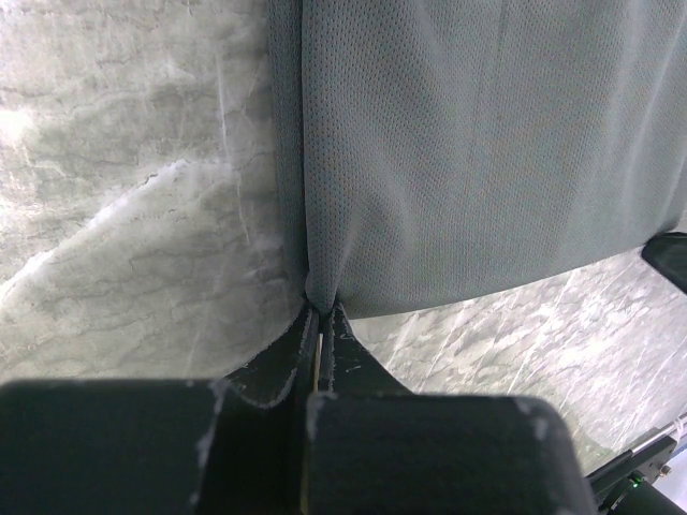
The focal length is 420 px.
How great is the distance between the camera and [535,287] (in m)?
0.218

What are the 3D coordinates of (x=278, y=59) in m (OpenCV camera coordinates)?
(-0.017, -0.053, 0.111)

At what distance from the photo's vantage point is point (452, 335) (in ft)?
0.657

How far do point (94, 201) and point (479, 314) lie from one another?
168 millimetres

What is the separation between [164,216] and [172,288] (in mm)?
22

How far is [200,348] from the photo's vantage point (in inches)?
5.40

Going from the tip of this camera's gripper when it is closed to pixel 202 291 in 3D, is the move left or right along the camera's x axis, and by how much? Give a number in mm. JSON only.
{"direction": "left", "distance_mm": 37}

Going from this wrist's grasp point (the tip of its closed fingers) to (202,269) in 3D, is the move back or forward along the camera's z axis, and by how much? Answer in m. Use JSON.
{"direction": "back", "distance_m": 0.023}

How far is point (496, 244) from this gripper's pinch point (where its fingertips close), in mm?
77

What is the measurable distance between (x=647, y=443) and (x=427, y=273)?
0.458m

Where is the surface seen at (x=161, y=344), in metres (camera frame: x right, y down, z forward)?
(-0.056, 0.026, 0.130)

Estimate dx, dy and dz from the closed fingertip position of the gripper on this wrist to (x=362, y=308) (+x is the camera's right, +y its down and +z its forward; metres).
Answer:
(0.013, 0.000, 0.003)

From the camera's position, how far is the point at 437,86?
12.9cm

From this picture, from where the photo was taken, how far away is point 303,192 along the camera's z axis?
0.127 metres

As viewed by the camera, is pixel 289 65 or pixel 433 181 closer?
pixel 289 65

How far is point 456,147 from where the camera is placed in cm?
14.3

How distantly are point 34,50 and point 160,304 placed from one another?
0.069 metres

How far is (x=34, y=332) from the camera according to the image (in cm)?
11.1

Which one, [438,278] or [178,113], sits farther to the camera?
[438,278]

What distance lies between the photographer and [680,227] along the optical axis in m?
0.247

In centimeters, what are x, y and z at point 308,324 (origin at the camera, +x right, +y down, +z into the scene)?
(-0.9, 1.8, 11.7)

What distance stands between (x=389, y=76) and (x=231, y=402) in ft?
0.352

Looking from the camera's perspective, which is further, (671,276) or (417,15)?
(671,276)

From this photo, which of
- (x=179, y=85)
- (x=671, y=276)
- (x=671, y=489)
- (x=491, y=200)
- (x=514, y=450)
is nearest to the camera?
(x=514, y=450)

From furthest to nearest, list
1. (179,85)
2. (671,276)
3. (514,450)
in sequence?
(671,276), (179,85), (514,450)

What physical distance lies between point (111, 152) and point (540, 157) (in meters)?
0.149

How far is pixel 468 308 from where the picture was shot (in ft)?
0.649
